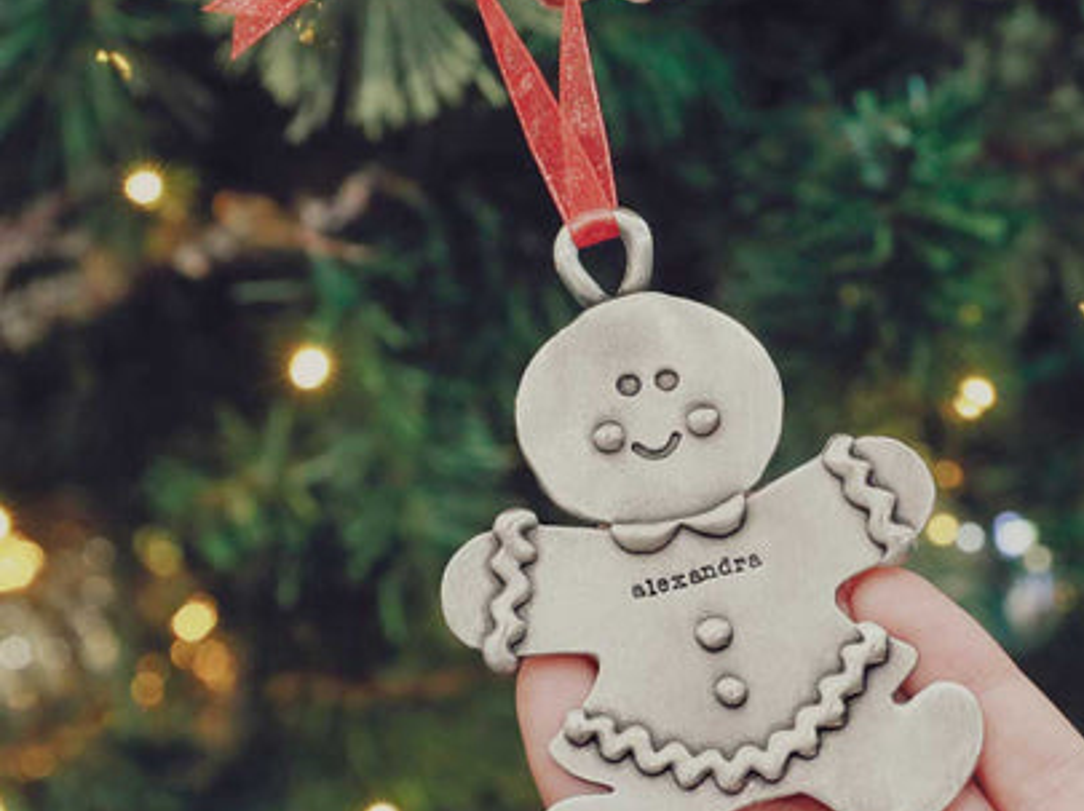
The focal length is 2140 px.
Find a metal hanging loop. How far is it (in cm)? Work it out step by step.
Pixel: (633, 258)
Opposite edges: (560, 274), (651, 242)
Apparent size = sqrt((651 - 560)^2 + (274 - 242)^2) = 96 px
Real size: about 1.4 cm
Distance from the camera = focal length * real size / apparent size = 2140 * 1.4 / 96 = 31.2 cm
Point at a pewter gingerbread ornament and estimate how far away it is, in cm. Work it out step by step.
Pixel: (705, 595)
Opposite edges: (566, 236), (774, 793)
Apparent size = sqrt((774 - 566)^2 + (793 - 236)^2) = 595 px
Real size: about 8.6 cm
Distance from the camera = focal length * real size / apparent size = 2140 * 8.6 / 595 = 30.9 cm
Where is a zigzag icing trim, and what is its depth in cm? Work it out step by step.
Pixel: (748, 753)
Opposite edges: (571, 742), (884, 659)
Apparent size = sqrt((884 - 571)^2 + (742 - 659)^2) = 324 px
Real size: about 4.6 cm
Distance from the camera = focal length * real size / apparent size = 2140 * 4.6 / 324 = 30.4 cm
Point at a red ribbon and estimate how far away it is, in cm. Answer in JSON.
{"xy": [525, 84], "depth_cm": 30.7}
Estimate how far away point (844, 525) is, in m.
0.314
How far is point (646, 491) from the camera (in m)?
0.311
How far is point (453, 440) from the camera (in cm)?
34.8
